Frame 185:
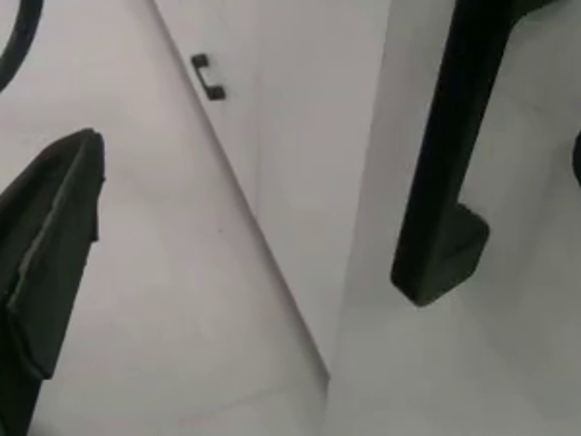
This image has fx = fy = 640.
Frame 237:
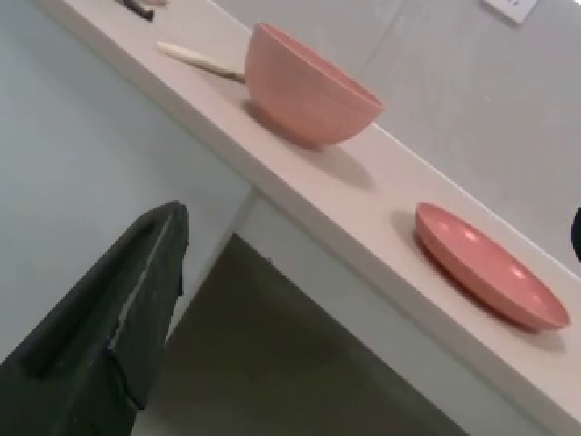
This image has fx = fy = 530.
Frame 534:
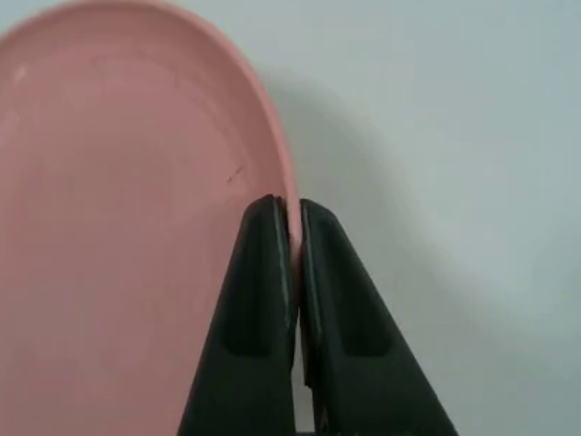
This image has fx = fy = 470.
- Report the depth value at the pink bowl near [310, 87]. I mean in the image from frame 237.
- 18.5 inches.
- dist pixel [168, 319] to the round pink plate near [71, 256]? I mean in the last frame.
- 1.8 inches.
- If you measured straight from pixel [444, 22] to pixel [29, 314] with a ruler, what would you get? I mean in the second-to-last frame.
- 31.2 inches.
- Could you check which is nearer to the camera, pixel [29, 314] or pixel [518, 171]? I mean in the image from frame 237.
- Pixel [29, 314].
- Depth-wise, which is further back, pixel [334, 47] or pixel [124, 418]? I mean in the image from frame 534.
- Pixel [334, 47].
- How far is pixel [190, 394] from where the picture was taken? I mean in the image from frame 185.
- 30.8 inches.
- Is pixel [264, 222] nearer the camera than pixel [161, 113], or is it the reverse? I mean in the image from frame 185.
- Pixel [264, 222].
